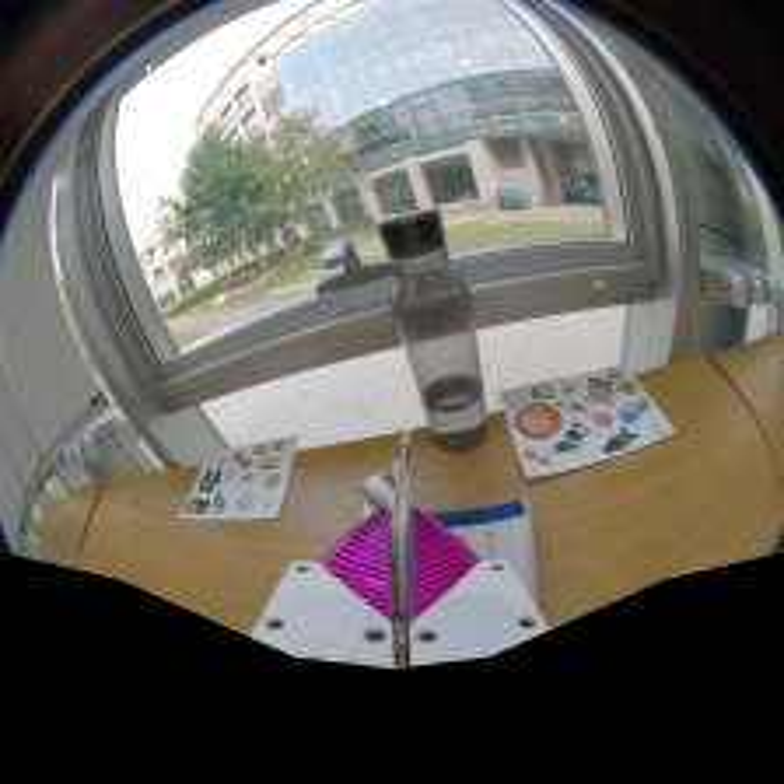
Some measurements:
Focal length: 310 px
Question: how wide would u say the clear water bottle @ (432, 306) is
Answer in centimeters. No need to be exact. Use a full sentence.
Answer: The real width of the clear water bottle @ (432, 306) is roughly 6 cm.

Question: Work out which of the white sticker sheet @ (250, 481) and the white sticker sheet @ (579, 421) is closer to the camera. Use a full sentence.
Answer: Of the white sticker sheet @ (250, 481) and the white sticker sheet @ (579, 421), the lower depth value goes to the white sticker sheet @ (579, 421).

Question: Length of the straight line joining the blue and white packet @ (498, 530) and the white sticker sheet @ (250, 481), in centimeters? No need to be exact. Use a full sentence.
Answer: The distance of the blue and white packet @ (498, 530) from the white sticker sheet @ (250, 481) is about 34 cm.

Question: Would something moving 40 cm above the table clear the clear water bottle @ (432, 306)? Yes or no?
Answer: Yes.

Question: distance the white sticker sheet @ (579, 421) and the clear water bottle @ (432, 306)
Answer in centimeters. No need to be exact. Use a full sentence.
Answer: The estimated distance from the clear water bottle @ (432, 306) to the white sticker sheet @ (579, 421) is 23 cm.

